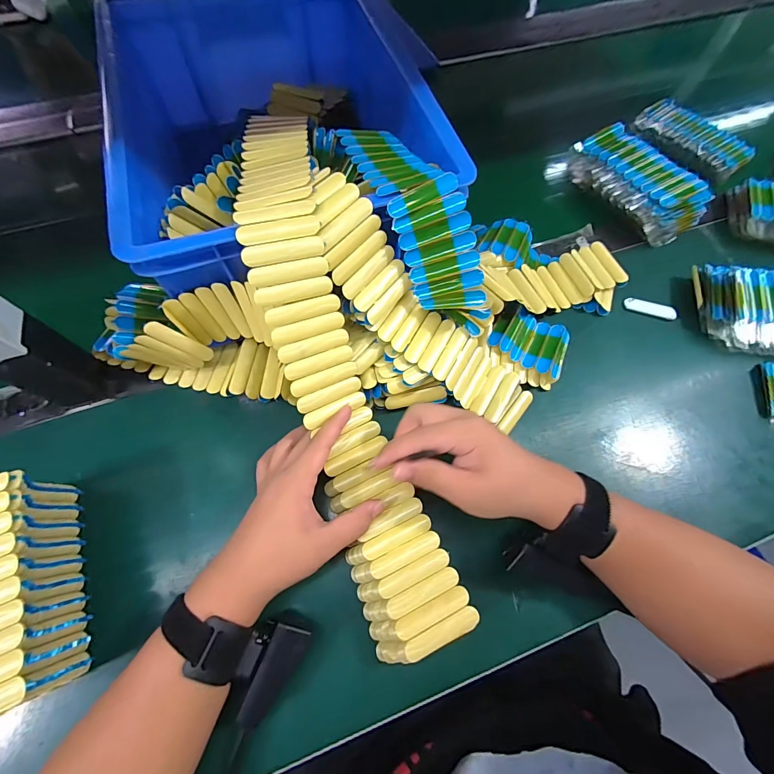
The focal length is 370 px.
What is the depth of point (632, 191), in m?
0.457
